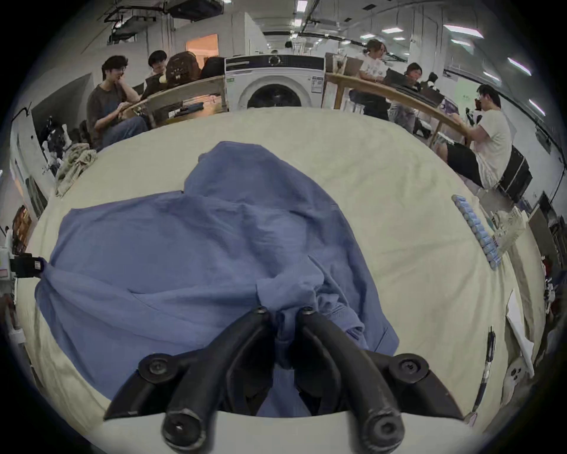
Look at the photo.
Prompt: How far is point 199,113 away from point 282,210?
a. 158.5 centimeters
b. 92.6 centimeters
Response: a. 158.5 centimeters

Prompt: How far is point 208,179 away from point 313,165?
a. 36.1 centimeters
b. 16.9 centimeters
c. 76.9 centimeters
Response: b. 16.9 centimeters

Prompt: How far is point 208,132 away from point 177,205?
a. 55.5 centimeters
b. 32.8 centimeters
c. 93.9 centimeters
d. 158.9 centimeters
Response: b. 32.8 centimeters

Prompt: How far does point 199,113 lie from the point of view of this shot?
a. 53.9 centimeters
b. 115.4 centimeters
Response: b. 115.4 centimeters

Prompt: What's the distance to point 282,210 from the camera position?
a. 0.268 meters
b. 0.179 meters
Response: b. 0.179 meters

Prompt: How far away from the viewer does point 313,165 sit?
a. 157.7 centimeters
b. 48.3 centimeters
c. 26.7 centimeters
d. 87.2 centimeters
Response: c. 26.7 centimeters

